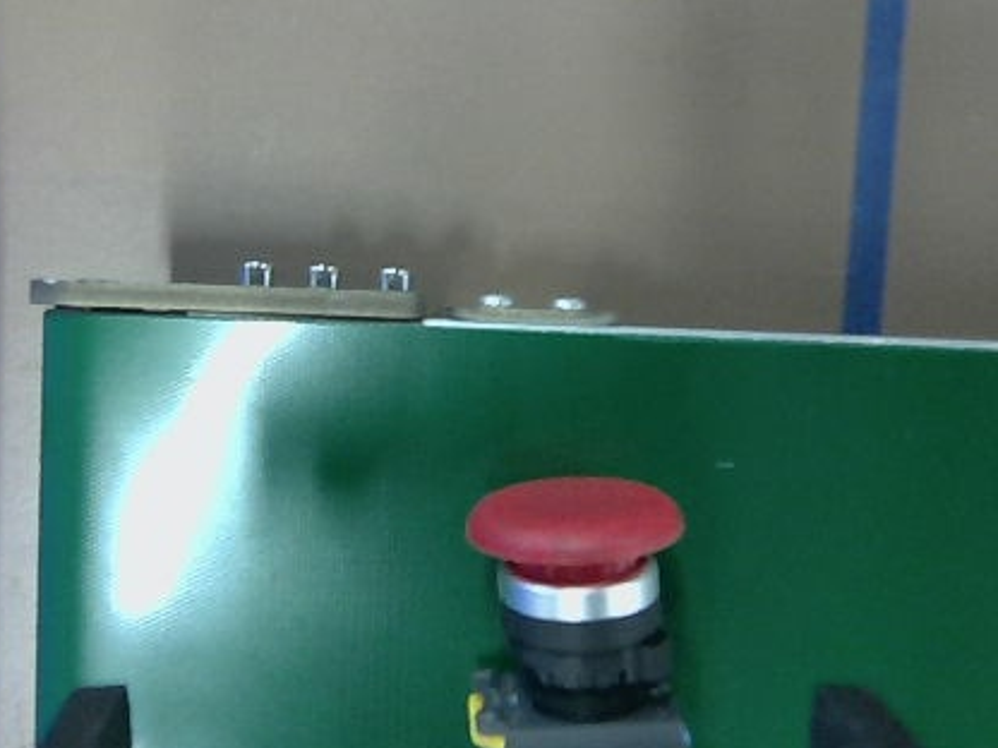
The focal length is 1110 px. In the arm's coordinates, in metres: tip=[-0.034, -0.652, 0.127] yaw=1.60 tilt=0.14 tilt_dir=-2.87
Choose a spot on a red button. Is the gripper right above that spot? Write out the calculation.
Red button: at (567, 531)
Going straight down, the gripper lands at: (471, 599)
Gap right in the image ≈ 0.019 m
Gap up in the image ≈ 0.015 m
Image right, in the arm's axes = (cos(yaw), sin(yaw)) = (cos(1.60), sin(1.60)) = (-0.029, 1.000)
Image up, in the arm's axes = (-sin(yaw), cos(yaw)) = (-1.000, -0.029)
Move = gap right × image right + gap up × image up = 0.019 × (-0.029, 1.000) + 0.015 × (-1.000, -0.029) = (-0.016, 0.019) m
New position = tip + move = (-0.034, -0.652) + (-0.016, 0.019) = (-0.050, -0.633) m
Distance to move = √((-0.016)² + 0.019²) = 0.025 m
Lined up (within 0.02 m)? 0.025 ≥ 0.02, so no
